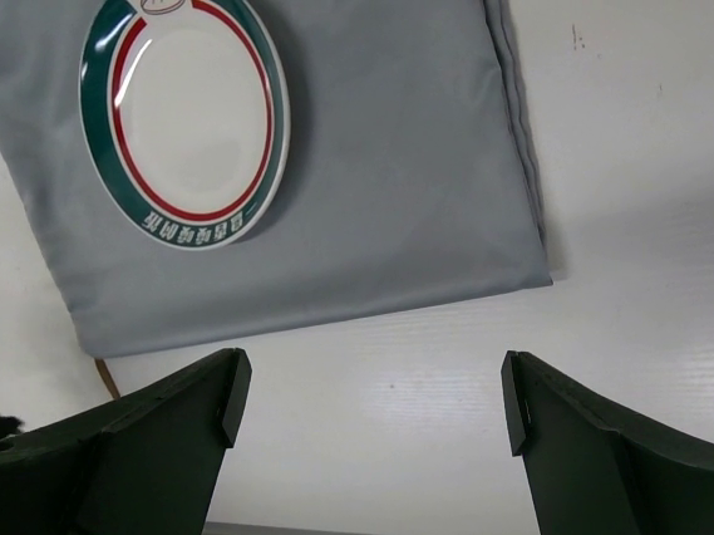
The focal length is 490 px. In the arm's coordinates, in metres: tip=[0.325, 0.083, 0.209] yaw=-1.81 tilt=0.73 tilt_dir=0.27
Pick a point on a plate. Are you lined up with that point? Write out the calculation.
Plate: at (185, 101)
Going straight down, the gripper lands at: (502, 262)
Gap right in the image ≈ -0.248 m
Gap up in the image ≈ 0.109 m
Image right, in the arm's axes = (cos(yaw), sin(yaw)) = (cos(-1.81), sin(-1.81)) = (-0.237, -0.972)
Image up, in the arm's axes = (-sin(yaw), cos(yaw)) = (0.972, -0.237)
Move = gap right × image right + gap up × image up = -0.248 × (-0.237, -0.972) + 0.109 × (0.972, -0.237) = (0.165, 0.215) m
New position = tip + move = (0.325, 0.083) + (0.165, 0.215) = (0.490, 0.298) m
Distance to move = √(0.165² + 0.215²) = 0.271 m
Lined up (within 0.02 m)? 0.271 ≥ 0.02, so no
